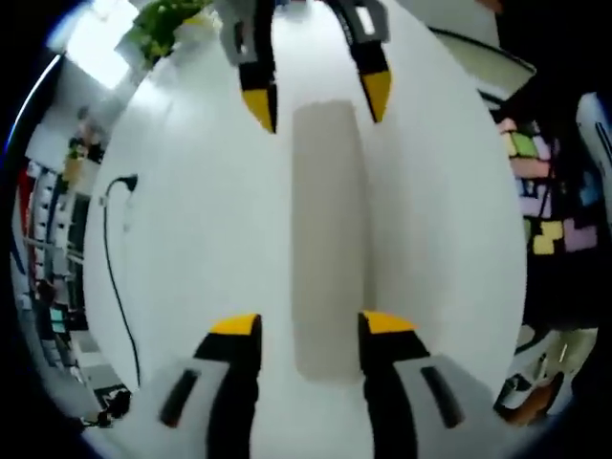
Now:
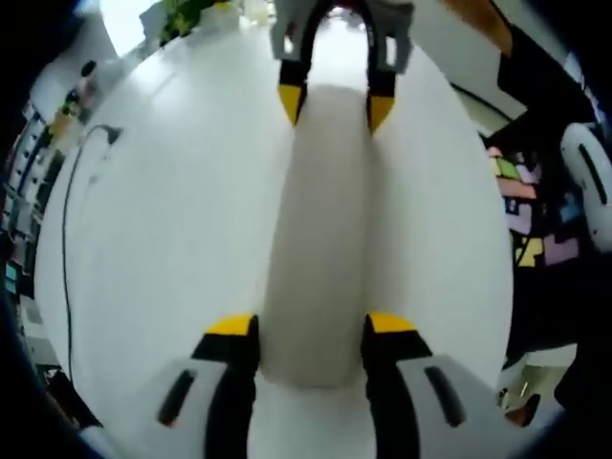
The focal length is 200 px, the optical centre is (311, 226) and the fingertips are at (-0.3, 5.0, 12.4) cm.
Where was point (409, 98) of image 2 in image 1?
[404, 70]
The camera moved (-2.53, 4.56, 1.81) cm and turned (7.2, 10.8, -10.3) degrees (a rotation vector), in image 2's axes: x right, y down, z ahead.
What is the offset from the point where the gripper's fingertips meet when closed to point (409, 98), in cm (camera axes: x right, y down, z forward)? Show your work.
In image 1: (404, 70)
Lens distortion: too large to triangulate
Depth ≈ 19.9 cm
Right of the camera ≈ 12.8 cm
Down from the camera ≈ -16.7 cm
Offset = (right, down, depth) - fingertips = (12.8, -16.7, 19.9) - (-0.3, 5.0, 12.4) = (13.1, -21.7, 7.5) cm
Would closing now pinch that exact spot? no
